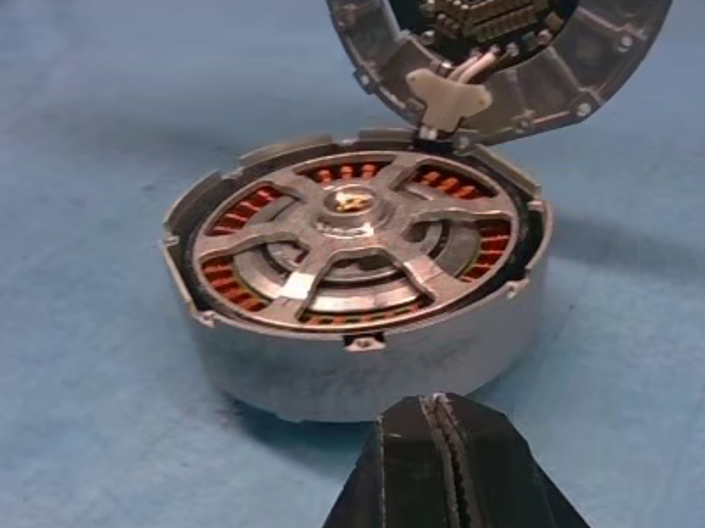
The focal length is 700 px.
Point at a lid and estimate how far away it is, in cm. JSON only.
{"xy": [497, 28], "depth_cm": 18.1}
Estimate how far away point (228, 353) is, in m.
0.15
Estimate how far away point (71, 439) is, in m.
0.18
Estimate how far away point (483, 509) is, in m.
0.07
